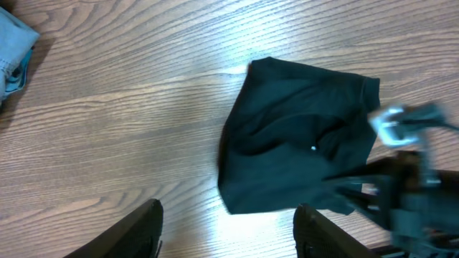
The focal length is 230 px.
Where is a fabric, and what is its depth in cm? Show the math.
Pixel: (298, 135)
Endpoints: (223, 130), (366, 158)
Size in the image = sqrt((366 - 223)^2 + (158 - 130)^2) = 146 px
True size: about 23.8 cm
Distance from the camera = focal length * true size / size in the image = 230 * 23.8 / 146 = 37.5 cm
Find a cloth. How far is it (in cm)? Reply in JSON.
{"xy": [18, 36], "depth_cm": 27.5}
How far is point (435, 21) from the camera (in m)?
0.354
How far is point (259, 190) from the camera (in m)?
0.381
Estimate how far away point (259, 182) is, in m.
0.376
